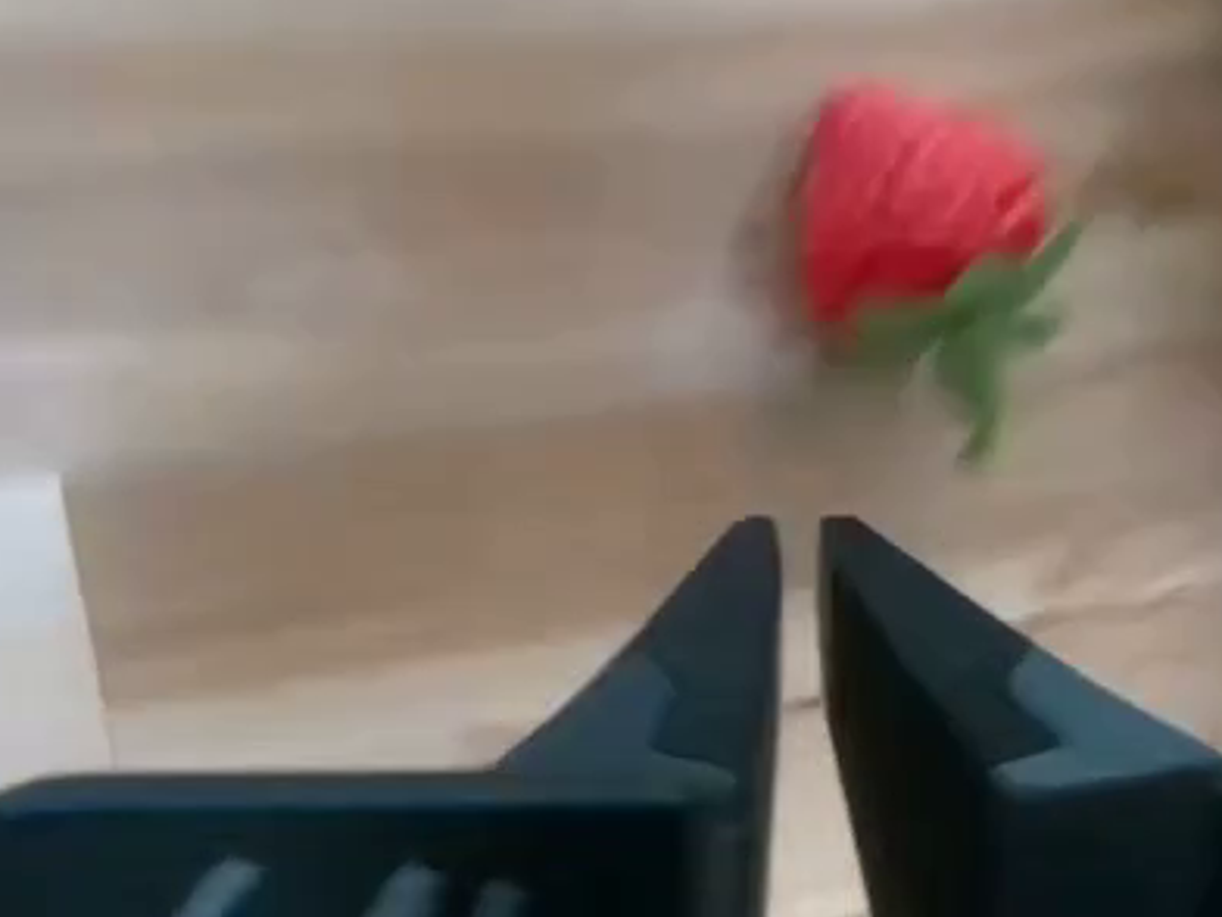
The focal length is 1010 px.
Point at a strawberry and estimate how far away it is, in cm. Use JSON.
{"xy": [933, 241], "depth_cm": 14.1}
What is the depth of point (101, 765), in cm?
13.4
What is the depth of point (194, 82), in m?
0.13
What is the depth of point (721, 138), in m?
0.14
